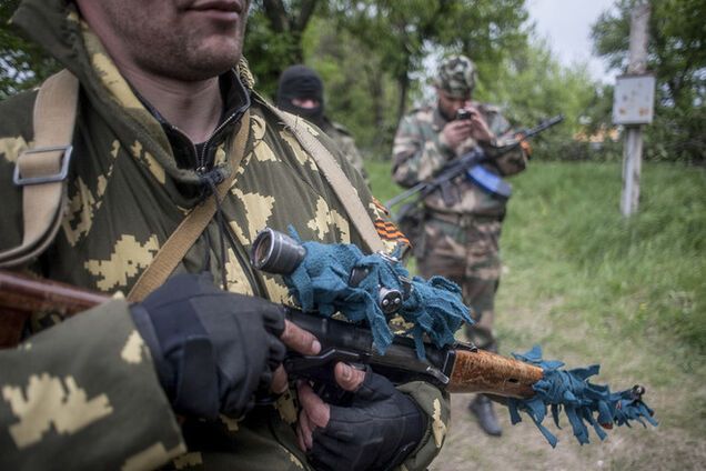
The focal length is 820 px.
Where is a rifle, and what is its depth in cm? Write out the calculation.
Position in the image: (472, 170)
Edges: (387, 208), (563, 119)
Span in pixels = sqrt((563 - 387)^2 + (208 - 119)^2) = 197 px
True span: about 88.7 cm
Distance from the camera = focal length * true span / span in pixels = 820 * 88.7 / 197 = 369.2 cm
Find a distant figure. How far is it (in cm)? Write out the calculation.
Position in the image: (465, 202)
Edges: (445, 59), (488, 432)
Span in pixels = sqrt((488 - 445)^2 + (432 - 59)^2) = 375 px
True span: about 170.2 cm
Distance from the camera = focal length * true span / span in pixels = 820 * 170.2 / 375 = 372.2 cm
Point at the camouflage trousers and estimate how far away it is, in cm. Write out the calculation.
Position in the image: (465, 264)
Edges: (447, 214), (496, 350)
Span in pixels = sqrt((496 - 447)^2 + (350 - 214)^2) = 145 px
True span: about 65.2 cm
Distance from the camera = focal length * true span / span in pixels = 820 * 65.2 / 145 = 368.7 cm
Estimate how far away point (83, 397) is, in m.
1.747
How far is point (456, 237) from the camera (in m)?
3.715
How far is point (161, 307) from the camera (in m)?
1.821
